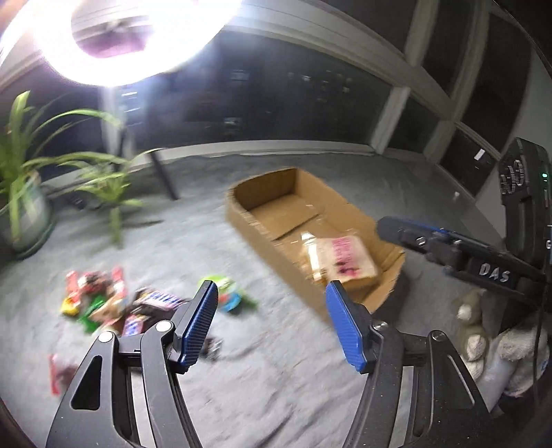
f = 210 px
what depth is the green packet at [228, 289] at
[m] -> 0.24
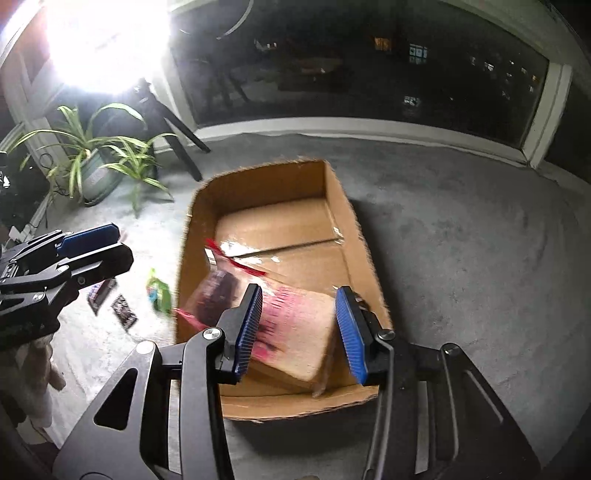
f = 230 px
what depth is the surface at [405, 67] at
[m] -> 0.30
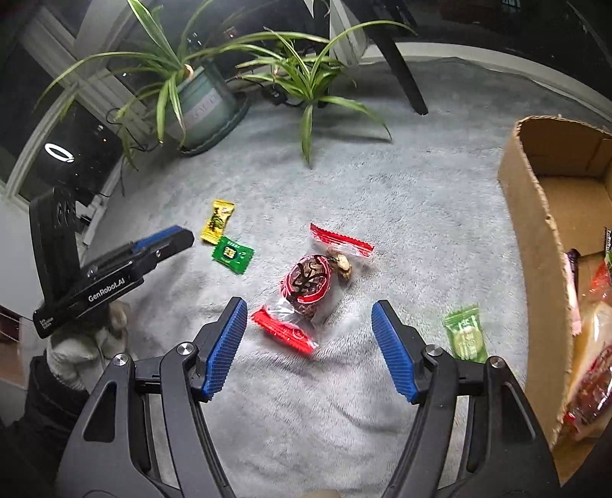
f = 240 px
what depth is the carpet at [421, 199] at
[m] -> 0.17
